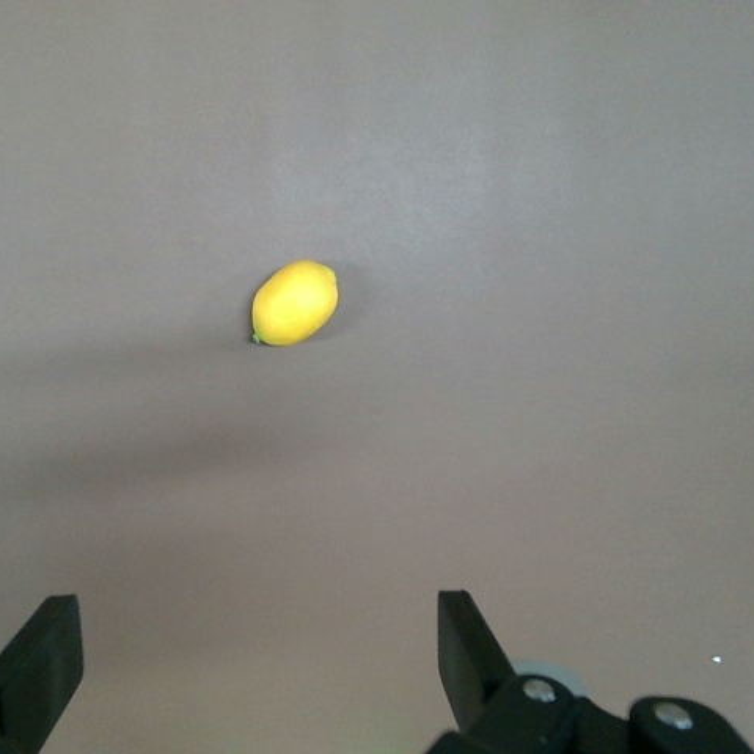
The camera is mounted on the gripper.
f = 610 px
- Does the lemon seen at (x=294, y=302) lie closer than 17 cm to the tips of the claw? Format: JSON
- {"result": false}
